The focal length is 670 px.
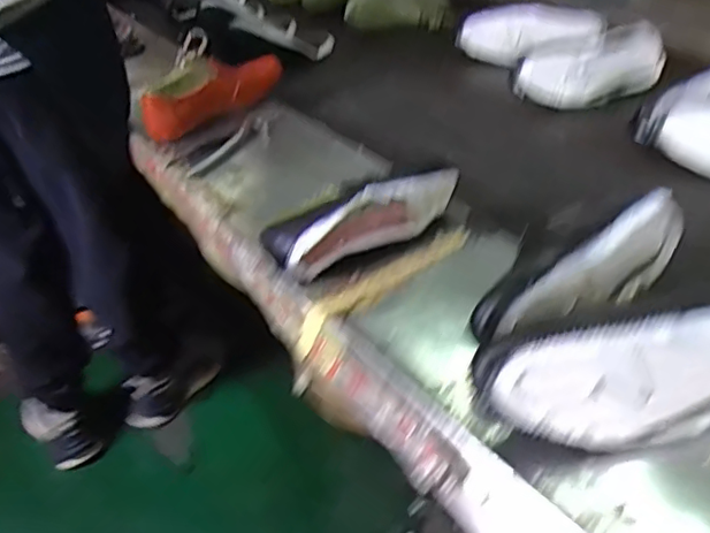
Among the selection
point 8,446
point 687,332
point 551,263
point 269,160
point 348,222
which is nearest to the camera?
point 687,332

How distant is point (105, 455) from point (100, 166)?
631 millimetres

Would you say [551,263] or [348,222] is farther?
[348,222]

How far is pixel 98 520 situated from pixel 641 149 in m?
1.173

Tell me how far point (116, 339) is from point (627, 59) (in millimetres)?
1037

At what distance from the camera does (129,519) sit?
1294 millimetres

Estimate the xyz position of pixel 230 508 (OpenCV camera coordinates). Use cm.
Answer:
(-24.4, 47.4, 130.0)

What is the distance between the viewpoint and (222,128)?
1.023m

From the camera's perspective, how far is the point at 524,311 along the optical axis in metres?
0.540

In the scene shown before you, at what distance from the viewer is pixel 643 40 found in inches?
42.43

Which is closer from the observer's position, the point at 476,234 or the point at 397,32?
the point at 476,234

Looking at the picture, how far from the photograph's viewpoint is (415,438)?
548 mm

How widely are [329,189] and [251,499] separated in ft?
2.609

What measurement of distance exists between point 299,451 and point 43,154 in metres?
0.737

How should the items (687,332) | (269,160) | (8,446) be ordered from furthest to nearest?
1. (8,446)
2. (269,160)
3. (687,332)

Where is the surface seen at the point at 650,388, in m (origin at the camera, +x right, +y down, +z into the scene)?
(0.214, 0.088, 0.490)

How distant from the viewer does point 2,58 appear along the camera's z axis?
0.843 m

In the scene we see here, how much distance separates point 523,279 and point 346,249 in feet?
0.709

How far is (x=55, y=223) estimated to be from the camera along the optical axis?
107.8cm

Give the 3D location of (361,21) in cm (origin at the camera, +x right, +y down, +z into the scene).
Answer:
(1.4, -51.7, 140.0)

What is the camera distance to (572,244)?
557 mm

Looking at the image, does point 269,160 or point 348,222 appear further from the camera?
point 269,160

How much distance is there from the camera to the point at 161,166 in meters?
0.910
